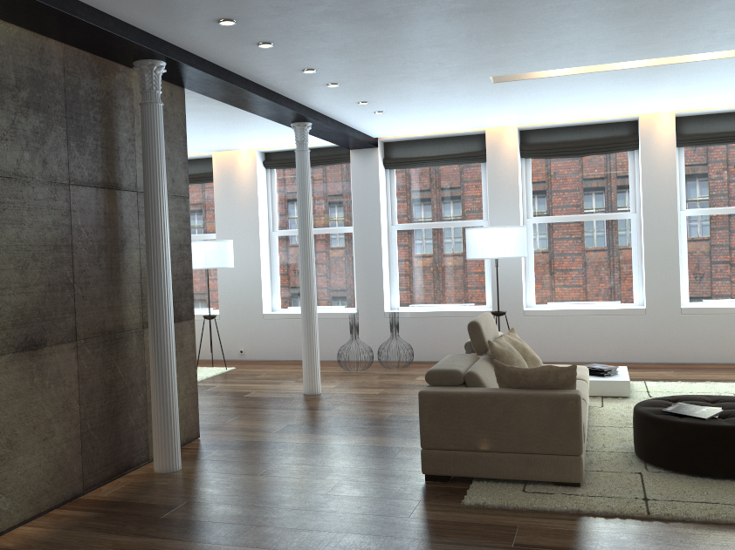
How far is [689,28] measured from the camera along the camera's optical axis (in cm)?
559

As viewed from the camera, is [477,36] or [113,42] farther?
[477,36]

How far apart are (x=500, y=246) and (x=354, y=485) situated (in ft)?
14.6

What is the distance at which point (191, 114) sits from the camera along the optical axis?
796 centimetres

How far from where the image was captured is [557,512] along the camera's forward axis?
438 centimetres

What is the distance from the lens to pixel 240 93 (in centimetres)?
657

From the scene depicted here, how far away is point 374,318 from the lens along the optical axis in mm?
10514

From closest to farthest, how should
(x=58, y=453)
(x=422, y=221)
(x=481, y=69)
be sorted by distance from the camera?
1. (x=58, y=453)
2. (x=481, y=69)
3. (x=422, y=221)

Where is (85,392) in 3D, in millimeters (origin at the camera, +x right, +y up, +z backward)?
(-1835, -766, -4972)

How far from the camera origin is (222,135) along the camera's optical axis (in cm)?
942

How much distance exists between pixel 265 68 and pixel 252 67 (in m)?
0.11

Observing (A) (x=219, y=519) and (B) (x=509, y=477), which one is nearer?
(A) (x=219, y=519)

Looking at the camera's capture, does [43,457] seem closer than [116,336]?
Yes

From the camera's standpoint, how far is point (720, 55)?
260 inches

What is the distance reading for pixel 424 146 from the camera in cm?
1051

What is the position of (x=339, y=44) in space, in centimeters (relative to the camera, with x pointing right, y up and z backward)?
(-20, 166, -553)

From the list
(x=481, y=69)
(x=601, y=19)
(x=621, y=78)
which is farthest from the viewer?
(x=621, y=78)

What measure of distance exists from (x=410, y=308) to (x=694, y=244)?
3.67 metres

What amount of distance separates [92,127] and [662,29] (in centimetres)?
404

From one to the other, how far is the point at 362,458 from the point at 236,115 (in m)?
4.16

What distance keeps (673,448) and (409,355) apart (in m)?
5.10

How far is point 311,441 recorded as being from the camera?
6.18 metres

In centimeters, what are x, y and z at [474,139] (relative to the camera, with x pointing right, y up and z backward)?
(142, 180, -1032)
